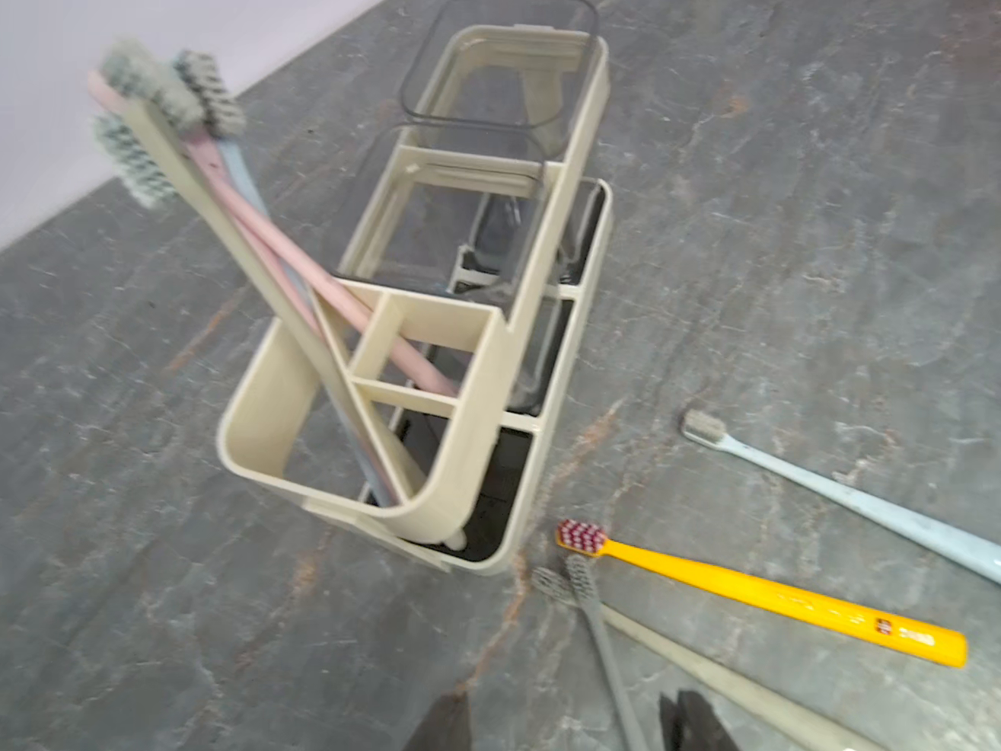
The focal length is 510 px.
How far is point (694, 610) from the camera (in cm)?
23.6
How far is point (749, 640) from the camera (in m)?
0.229
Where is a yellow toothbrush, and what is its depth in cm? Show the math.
Position in the image: (882, 628)
Edges: (557, 532), (966, 653)
Apparent size = √((966 - 557)² + (653 - 532)²) = 427 px
Real size ≈ 17.7 cm
Depth = focal length × real size / apparent size = 510 × 17.7 / 427 = 21.1 cm
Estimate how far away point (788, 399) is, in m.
0.267
